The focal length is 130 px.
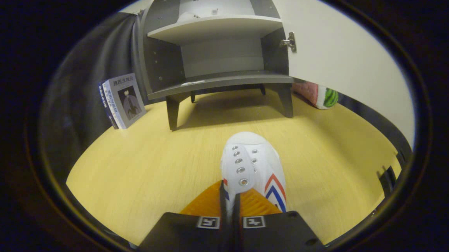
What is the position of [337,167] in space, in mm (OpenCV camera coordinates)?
(201, 82, 146)

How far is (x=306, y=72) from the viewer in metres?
0.190

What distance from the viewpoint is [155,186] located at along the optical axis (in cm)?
17.1

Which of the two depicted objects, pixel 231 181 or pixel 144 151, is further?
pixel 144 151

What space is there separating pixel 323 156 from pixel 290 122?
0.149 meters

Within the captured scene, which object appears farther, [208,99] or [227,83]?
[208,99]

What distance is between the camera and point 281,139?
250 mm

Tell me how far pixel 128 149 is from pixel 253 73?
0.452 meters

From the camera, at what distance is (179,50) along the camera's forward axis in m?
0.409

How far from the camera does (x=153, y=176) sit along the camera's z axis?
0.193 metres

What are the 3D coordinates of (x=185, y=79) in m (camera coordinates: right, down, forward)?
(-0.152, -0.207, 0.447)

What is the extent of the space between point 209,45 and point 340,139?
1.887 feet

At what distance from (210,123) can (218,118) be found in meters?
0.036

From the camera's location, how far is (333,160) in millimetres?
164

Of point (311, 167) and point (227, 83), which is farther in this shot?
point (227, 83)

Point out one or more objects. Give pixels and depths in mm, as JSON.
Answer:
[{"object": "grey shoe cabinet", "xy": [216, 51], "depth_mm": 437}, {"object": "yellow wooden table", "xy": [142, 163], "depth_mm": 226}]

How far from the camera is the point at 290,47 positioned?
0.202 metres

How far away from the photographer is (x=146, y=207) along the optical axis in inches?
5.07
